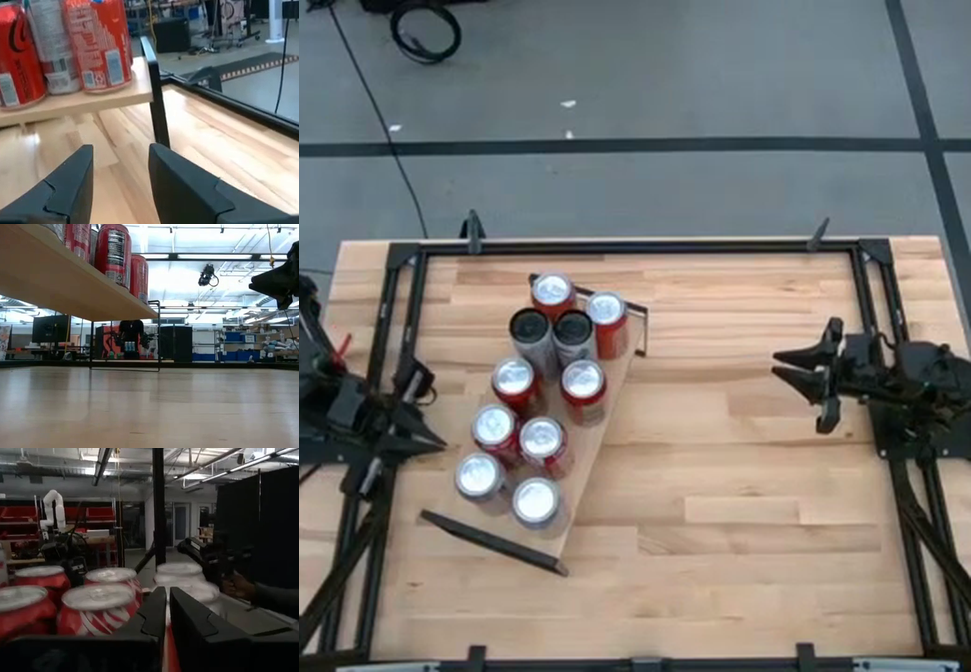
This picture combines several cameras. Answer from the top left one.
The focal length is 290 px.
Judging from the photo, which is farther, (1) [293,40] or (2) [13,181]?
(1) [293,40]

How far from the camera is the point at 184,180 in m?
0.077

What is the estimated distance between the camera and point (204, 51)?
14.907 ft

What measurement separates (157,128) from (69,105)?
0.105 metres

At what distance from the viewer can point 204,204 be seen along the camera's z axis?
0.067 meters

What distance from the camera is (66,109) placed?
0.319 metres

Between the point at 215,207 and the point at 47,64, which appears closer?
the point at 215,207

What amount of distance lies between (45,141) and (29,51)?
12.02 inches

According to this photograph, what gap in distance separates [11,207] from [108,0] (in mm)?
280

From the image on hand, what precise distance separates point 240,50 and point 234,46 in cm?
27.4

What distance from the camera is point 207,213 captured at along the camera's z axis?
6.6 centimetres

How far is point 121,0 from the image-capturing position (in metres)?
0.318

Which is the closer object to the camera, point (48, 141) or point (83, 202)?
point (83, 202)

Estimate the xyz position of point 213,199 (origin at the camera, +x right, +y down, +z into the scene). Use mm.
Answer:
(14, 20, 67)

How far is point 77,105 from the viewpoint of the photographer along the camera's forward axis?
0.319 m

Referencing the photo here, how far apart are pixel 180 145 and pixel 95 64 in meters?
0.239

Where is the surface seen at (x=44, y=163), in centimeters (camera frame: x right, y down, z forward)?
(-19.0, 9.3, 49.3)

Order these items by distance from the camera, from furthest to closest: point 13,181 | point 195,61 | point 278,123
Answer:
point 195,61 → point 278,123 → point 13,181

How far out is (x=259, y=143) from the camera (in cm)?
47.5

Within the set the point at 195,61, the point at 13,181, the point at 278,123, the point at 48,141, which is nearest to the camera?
the point at 13,181

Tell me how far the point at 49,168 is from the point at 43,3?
0.283 m

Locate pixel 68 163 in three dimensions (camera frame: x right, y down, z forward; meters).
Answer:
(-0.025, 0.015, 0.084)

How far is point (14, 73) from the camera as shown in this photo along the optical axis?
1.005ft
